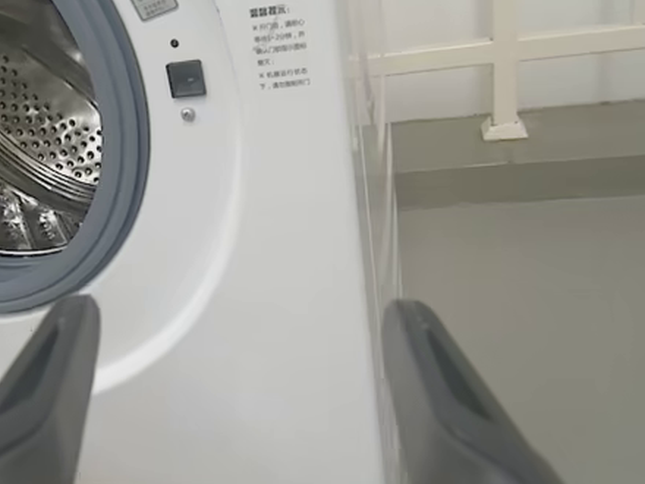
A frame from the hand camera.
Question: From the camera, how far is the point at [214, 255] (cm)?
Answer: roughly 48.6 cm

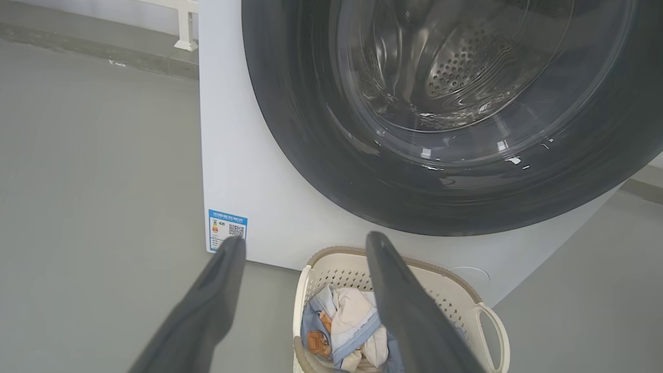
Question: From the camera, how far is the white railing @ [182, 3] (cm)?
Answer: roughly 111.8 cm

